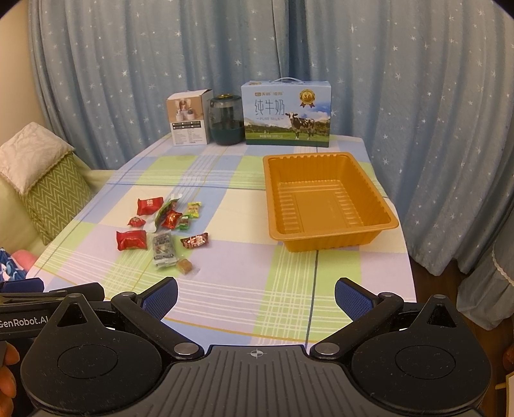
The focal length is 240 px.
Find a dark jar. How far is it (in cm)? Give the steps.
Pixel: (225, 119)
Edge pixels: (209, 121), (243, 118)
Apparent size = √((243 - 209)² + (121 - 118)²) = 34 px
True size ≈ 11.2 cm
Depth = focal length × true size / apparent size = 240 × 11.2 / 34 = 79.1 cm
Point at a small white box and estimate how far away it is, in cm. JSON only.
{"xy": [189, 117], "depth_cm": 75.8}
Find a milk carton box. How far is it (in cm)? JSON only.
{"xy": [287, 114], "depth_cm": 69.6}
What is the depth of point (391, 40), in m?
0.580
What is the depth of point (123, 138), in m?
1.160
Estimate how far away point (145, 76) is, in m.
0.881
